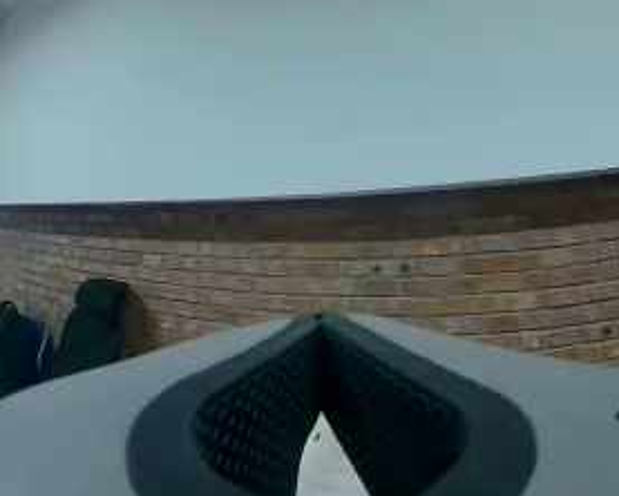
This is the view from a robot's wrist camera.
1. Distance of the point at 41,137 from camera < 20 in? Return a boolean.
False
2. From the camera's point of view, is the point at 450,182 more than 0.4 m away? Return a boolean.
True
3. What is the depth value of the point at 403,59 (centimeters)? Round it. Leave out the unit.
89
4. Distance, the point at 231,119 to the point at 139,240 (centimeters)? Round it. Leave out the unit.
70
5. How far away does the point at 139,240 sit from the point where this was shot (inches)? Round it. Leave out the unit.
55
